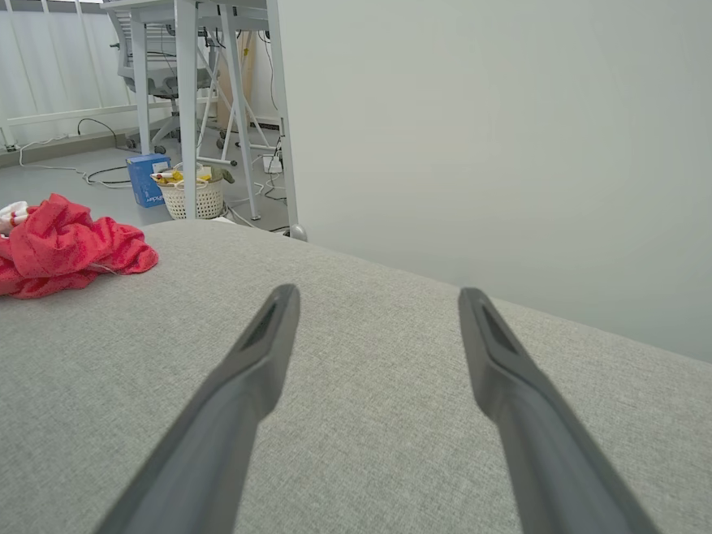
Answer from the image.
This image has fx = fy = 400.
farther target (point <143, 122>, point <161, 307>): point <143, 122>
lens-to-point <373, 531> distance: 172 mm
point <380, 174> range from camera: 641 mm
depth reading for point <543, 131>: 466 mm
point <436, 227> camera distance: 615 mm
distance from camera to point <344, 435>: 216 mm
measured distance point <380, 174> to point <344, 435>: 490 mm
